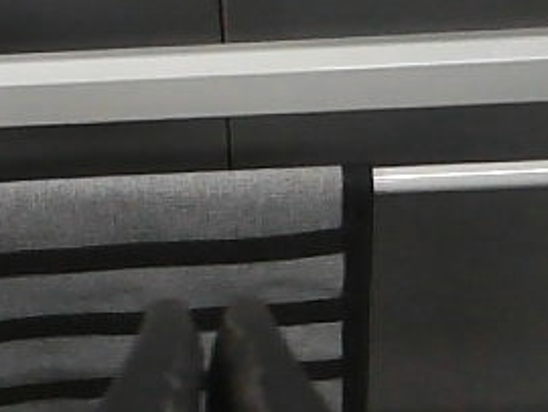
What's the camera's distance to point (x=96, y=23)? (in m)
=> 0.337 m.
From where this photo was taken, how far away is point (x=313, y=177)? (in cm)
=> 38.9 cm.
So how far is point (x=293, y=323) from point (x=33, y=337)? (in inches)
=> 4.4 in.
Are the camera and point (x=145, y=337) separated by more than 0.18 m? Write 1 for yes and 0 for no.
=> 0
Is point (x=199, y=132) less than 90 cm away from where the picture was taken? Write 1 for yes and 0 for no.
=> 1
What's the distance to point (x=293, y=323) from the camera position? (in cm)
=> 44.0 cm.
